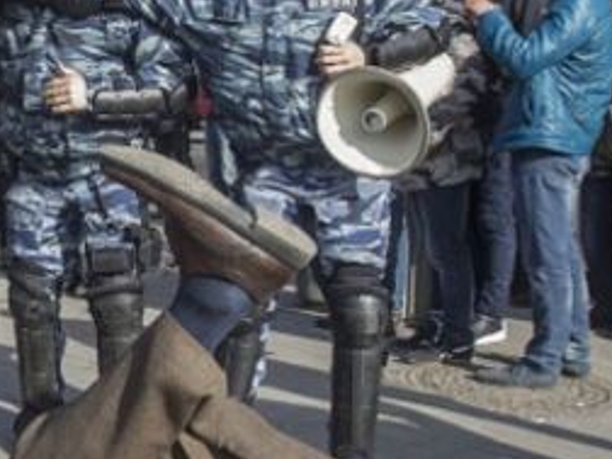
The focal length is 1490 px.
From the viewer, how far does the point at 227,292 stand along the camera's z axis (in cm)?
260

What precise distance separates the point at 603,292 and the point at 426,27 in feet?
11.2

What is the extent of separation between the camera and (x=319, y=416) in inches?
233

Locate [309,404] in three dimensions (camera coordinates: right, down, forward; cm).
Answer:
(2, 72, 611)

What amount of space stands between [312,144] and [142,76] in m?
0.67

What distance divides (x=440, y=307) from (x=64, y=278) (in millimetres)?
2571

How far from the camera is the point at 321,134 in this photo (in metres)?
4.50

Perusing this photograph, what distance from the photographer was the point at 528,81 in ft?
20.7

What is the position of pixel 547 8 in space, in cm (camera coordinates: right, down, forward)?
(99, -91, 641)

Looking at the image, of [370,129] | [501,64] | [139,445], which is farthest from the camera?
[501,64]

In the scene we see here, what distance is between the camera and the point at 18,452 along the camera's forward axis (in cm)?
260

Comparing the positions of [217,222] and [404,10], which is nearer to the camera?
[217,222]

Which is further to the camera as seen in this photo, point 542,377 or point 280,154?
point 542,377

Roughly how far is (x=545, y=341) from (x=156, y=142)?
81.4 inches

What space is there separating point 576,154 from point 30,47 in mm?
2540

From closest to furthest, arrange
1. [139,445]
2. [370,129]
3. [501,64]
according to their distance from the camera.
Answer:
[139,445]
[370,129]
[501,64]

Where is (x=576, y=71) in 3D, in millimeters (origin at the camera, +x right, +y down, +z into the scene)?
(1112, -649, 6394)

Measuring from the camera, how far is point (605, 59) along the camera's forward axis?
648cm

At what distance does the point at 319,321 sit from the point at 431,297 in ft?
1.94

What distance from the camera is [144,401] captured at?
8.02ft

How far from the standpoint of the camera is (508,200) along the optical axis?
7.19 meters

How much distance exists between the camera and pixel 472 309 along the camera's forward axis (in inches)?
274
